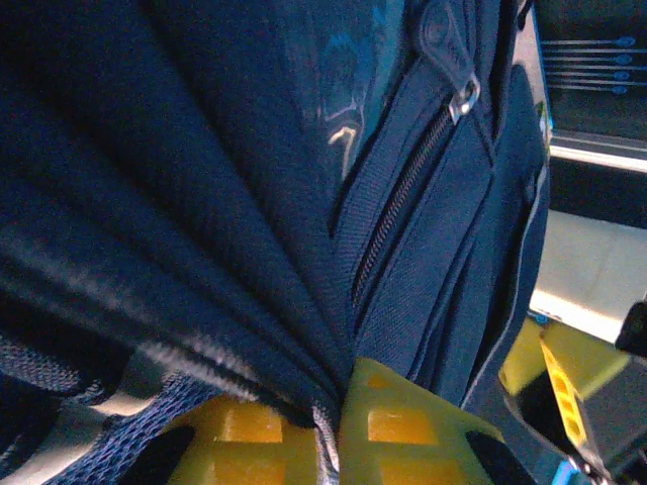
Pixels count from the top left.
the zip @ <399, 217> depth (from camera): 15.9 cm
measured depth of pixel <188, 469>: 5.4 cm
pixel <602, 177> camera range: 72.1 cm
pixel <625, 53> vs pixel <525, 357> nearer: pixel <525, 357>
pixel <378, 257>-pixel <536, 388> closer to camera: pixel <378, 257>
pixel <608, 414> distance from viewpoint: 20.3 cm
